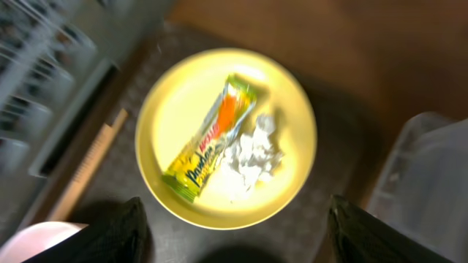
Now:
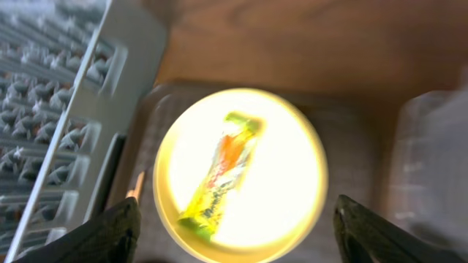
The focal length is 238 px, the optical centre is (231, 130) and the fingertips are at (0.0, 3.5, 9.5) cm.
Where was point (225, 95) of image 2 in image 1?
[233, 53]
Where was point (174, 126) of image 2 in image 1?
[173, 70]
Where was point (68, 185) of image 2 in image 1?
[38, 98]
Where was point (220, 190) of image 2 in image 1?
[207, 153]
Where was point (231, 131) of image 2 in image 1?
[230, 93]
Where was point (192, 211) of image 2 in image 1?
[176, 169]
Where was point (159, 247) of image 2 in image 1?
[125, 190]
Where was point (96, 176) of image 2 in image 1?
[72, 98]
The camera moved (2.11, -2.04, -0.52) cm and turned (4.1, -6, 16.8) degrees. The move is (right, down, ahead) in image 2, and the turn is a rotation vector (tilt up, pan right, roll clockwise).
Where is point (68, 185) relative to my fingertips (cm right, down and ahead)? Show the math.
In image 1: (38, 98)
Lens distortion: small
Without the rotation = (38, 98) rotated by (-4.1, 6, -16.8) degrees = (77, 166)
Disparity in y = 166 - 185 = -19 px
Pixels from centre = 166 - 130 = 36 px
Depth = (focal length * move down - pixels from centre * move ahead) / disparity = (238 * (-2.04) - 36 * (-0.52)) / (-19) = (-485.52 - (-18.72)) / (-19) = -466.8 / (-19) = 24.6 cm
Right of the camera: about -17.1 cm
Down from the camera: about 5.7 cm
From the fingertips = (right, down, depth) - fingertips = (-17.1, 5.7, 24.6) - (0.0, 3.5, 9.5) = (-17.1, 2.2, 15.1) cm
Between the fingers? no
